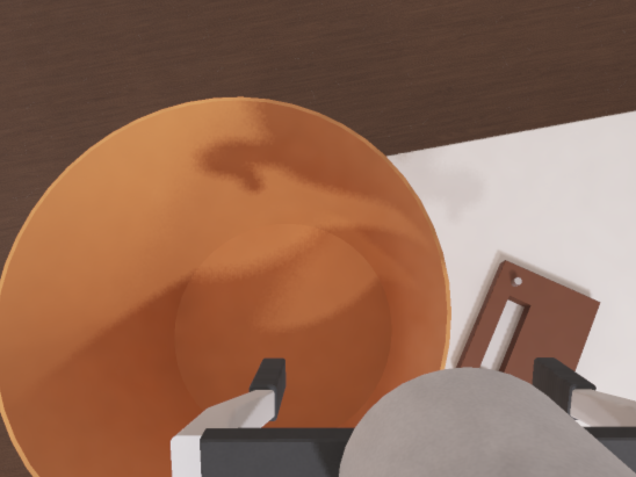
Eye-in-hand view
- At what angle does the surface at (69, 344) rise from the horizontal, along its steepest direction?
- 88°
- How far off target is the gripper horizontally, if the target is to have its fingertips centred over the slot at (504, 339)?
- 10 cm
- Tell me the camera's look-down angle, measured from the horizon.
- 72°
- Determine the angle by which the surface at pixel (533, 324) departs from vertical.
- 90°
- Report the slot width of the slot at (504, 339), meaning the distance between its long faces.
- 2 cm
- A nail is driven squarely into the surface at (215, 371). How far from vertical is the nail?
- 0°
